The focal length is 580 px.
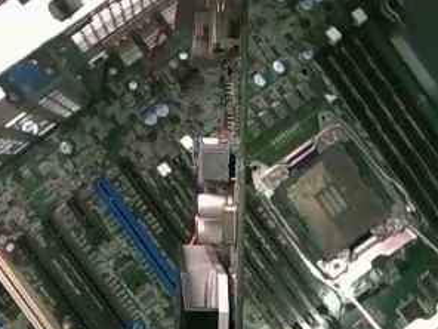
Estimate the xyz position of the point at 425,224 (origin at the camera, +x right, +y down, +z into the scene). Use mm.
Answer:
(135, 39, 390)

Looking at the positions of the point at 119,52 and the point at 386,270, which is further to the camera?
the point at 386,270

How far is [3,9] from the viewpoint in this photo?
38.9 centimetres

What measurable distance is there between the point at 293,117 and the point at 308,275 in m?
0.103

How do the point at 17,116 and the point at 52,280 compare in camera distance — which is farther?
the point at 52,280

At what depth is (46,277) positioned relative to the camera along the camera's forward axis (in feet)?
1.188

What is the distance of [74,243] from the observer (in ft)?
1.221

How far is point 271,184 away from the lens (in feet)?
1.249

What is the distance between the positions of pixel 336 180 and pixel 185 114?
10.7cm

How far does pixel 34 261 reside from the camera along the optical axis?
0.362 meters

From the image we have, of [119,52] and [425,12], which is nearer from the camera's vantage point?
[425,12]

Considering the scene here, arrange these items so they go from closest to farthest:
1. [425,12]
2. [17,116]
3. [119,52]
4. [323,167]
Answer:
[17,116] → [425,12] → [119,52] → [323,167]

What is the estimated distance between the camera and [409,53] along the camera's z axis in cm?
38.7

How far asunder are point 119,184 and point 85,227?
0.035 metres

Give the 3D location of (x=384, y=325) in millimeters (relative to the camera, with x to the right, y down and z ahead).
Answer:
(109, 106, 388)

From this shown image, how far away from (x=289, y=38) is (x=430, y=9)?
91mm

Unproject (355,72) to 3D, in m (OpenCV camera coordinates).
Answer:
(0.088, -0.060, 0.386)

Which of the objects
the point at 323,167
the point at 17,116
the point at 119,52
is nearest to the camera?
the point at 17,116

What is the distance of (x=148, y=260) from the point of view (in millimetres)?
367

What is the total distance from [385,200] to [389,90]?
7.1 cm

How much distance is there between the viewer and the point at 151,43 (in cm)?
36.4

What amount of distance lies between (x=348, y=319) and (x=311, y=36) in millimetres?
186

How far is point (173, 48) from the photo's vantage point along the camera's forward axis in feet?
1.238
